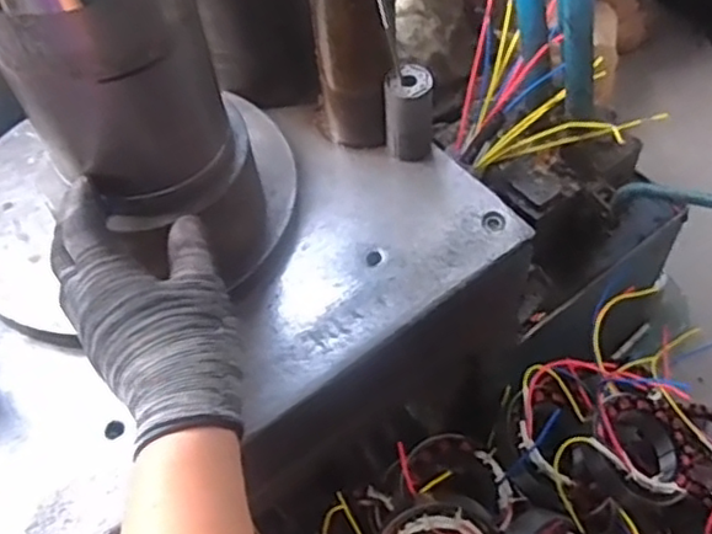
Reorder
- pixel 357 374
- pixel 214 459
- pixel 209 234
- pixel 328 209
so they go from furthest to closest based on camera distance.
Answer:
pixel 357 374
pixel 328 209
pixel 209 234
pixel 214 459

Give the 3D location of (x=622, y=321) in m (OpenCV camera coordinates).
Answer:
(0.378, 0.078, 1.021)

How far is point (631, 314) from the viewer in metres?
1.028

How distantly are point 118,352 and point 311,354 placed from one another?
156 millimetres

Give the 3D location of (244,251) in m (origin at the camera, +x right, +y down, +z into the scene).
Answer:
(-0.082, -0.010, 0.561)

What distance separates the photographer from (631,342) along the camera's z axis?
100.2 centimetres

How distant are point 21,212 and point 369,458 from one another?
474 mm

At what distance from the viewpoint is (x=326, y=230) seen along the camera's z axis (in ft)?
1.955

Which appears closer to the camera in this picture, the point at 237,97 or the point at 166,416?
the point at 166,416

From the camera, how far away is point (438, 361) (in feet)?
2.694

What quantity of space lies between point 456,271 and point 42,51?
0.314m

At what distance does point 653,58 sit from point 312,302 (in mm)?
1074

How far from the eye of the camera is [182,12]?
443mm

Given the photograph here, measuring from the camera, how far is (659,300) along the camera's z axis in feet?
3.394

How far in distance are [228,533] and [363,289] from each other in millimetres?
239

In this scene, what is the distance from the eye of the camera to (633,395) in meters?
0.754

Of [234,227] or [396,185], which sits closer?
[234,227]

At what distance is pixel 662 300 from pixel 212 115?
30.04 inches

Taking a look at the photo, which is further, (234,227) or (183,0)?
(234,227)

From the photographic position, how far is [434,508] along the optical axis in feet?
2.111

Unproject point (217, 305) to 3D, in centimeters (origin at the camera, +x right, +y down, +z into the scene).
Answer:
(-7.8, 2.3, 42.5)

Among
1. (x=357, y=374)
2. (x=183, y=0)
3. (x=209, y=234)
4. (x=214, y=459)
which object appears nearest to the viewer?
(x=214, y=459)

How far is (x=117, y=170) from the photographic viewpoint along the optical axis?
1.585ft
